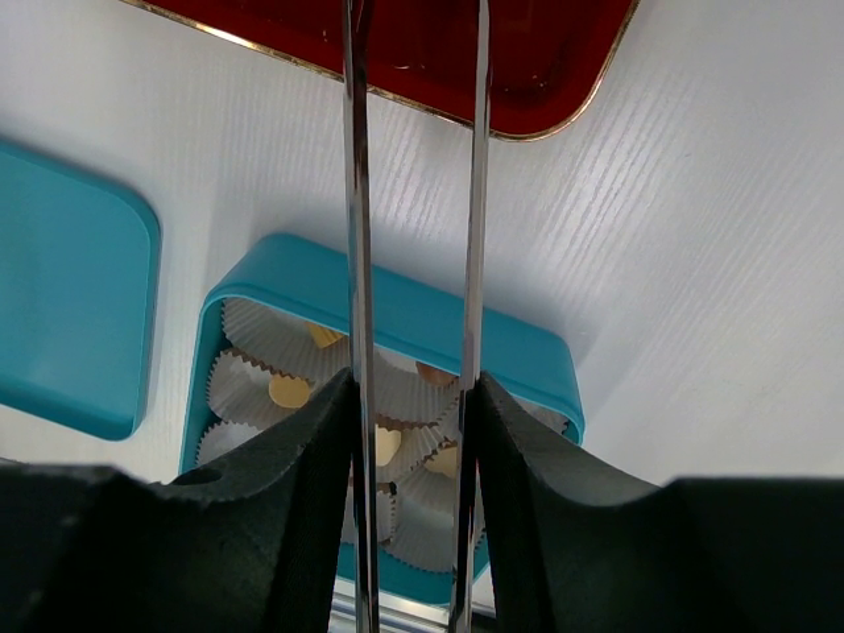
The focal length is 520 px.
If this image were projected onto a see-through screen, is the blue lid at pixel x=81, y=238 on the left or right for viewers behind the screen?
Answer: right
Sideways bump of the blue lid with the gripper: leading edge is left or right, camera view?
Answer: left
